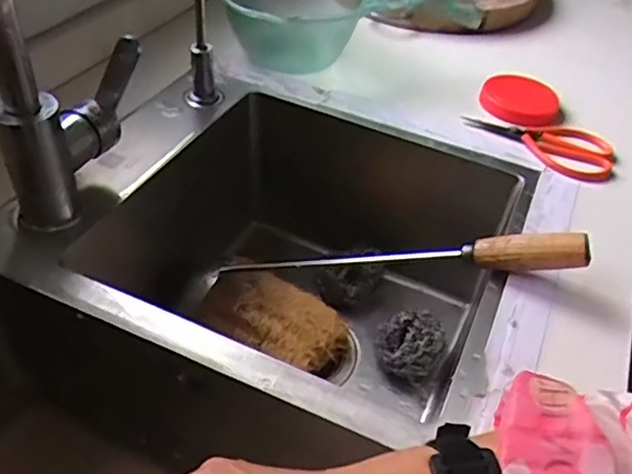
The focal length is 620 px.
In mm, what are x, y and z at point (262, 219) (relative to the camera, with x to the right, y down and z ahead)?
(-67, -22, 789)

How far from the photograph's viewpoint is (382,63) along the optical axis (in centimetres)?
75.8

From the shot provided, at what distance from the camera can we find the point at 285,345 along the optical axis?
63.6 centimetres

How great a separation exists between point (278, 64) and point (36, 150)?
14.31 inches

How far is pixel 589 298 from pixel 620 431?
0.179m

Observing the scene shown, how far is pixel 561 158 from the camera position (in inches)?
24.80

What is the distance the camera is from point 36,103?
1.466 feet

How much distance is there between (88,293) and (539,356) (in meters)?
0.333

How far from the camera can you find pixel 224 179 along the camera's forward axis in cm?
76.3

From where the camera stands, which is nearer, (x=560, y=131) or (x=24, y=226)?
(x=24, y=226)

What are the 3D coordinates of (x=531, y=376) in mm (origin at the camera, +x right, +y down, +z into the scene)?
(123, 80, 350)

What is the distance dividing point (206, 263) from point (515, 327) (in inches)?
18.00

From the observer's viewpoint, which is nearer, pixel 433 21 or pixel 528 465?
pixel 528 465

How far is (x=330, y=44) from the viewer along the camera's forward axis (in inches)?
28.63

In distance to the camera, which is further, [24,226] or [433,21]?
[433,21]

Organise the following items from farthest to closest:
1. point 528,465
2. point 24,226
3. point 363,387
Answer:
1. point 363,387
2. point 24,226
3. point 528,465

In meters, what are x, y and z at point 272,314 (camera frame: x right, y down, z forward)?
(-0.045, 0.080, 0.647)

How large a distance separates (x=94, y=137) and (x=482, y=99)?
1.435 feet

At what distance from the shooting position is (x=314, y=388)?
0.417 meters

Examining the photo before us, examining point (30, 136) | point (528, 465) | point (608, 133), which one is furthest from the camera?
point (608, 133)

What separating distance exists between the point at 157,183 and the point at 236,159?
0.103 m

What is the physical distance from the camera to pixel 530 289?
1.626 feet

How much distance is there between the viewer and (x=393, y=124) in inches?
25.72
